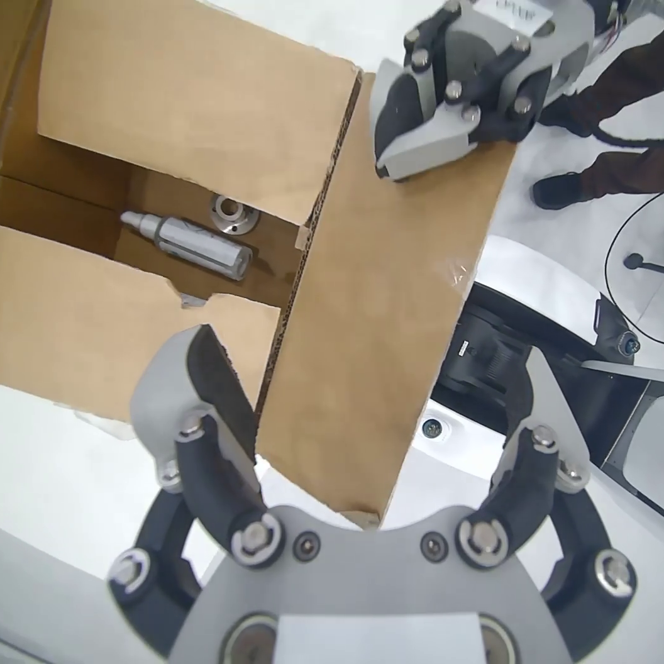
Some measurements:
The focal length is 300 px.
Input: I need the length of the grey cylinder.
Output: 145 mm
Input: Depth reading at the round metal flange?
Output: 341 mm
Input: Depth to the grey cylinder, please.
Output: 301 mm
